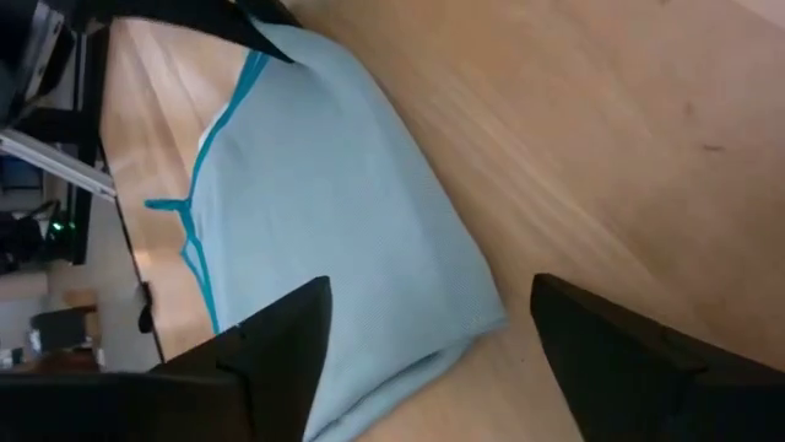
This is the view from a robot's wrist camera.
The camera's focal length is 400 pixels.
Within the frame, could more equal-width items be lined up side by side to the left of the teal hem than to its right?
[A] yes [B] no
[B] no
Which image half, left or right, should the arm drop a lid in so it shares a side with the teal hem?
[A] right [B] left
[B] left
